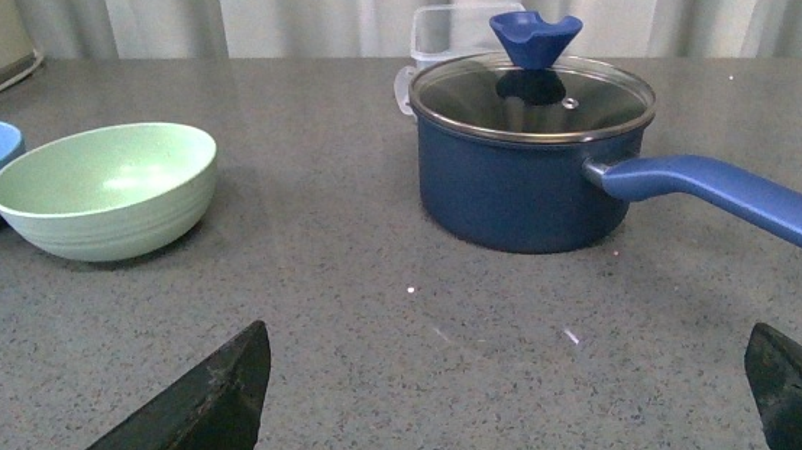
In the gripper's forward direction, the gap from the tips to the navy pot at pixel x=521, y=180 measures 236 millimetres.
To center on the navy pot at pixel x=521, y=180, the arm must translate right.
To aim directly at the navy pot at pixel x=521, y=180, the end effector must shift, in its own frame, down.
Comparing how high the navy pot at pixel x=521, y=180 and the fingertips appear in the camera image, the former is higher.
